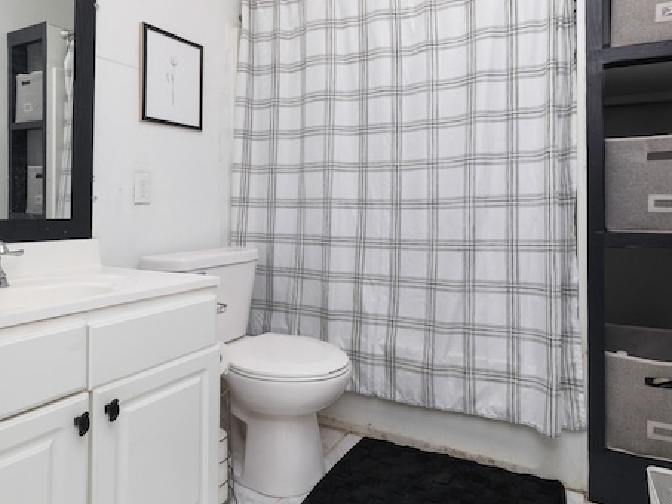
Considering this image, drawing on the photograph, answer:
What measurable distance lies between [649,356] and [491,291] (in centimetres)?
89

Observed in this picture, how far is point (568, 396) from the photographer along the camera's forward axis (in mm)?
1659

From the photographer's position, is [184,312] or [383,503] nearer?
[184,312]

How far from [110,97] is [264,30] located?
2.65 ft

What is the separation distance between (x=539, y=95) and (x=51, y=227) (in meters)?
1.69

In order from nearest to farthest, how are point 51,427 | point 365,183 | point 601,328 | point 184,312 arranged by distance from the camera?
point 51,427, point 184,312, point 601,328, point 365,183

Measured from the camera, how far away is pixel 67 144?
156 cm

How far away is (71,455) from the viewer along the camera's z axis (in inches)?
42.8

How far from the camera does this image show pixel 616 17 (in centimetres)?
150

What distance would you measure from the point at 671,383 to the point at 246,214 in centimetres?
176

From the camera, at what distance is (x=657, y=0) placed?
1.42 meters

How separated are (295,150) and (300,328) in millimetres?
799

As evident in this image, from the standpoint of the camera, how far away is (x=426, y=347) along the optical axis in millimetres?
1892

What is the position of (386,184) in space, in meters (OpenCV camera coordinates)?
(0.21, -0.28, 1.93)

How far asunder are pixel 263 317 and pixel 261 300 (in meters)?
0.08

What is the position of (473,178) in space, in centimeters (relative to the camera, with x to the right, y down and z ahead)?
(52, -28, 175)

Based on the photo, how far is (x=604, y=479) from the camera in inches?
63.3

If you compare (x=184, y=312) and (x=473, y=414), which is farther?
(x=473, y=414)

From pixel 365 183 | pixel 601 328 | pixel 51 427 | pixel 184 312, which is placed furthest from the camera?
pixel 365 183

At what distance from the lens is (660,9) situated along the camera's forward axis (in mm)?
1421

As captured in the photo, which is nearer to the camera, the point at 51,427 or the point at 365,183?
the point at 51,427

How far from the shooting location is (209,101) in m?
2.10

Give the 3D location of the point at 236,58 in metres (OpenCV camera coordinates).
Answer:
(-0.46, -0.92, 2.21)
